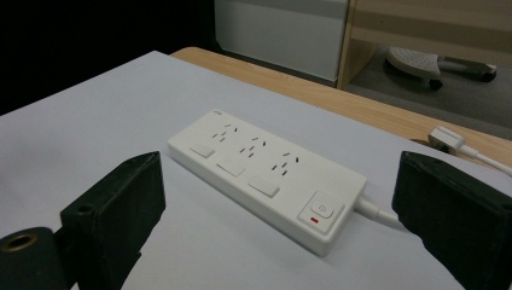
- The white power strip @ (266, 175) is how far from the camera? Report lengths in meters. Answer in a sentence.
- The white power strip @ (266, 175) has a depth from the camera of 0.265 meters.
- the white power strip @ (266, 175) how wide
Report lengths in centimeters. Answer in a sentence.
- The width of the white power strip @ (266, 175) is 8.8 centimeters.
